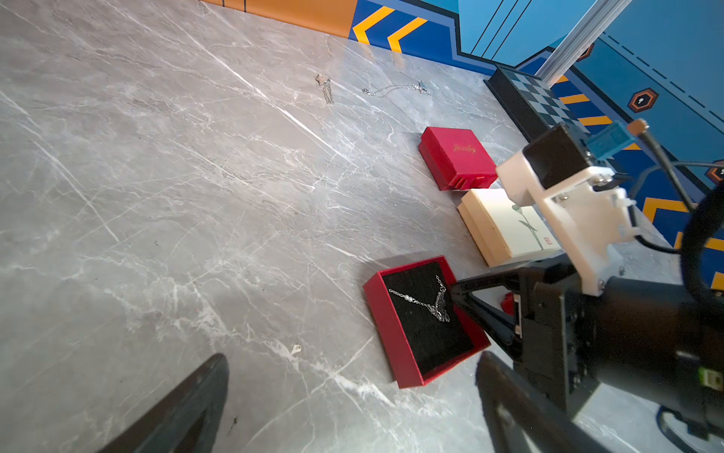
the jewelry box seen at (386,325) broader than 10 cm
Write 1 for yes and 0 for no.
0
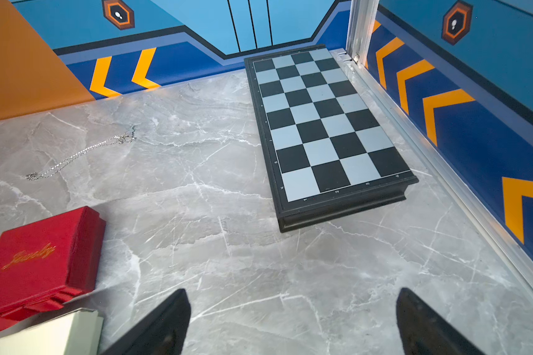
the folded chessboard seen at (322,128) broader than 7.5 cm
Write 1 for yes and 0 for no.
1
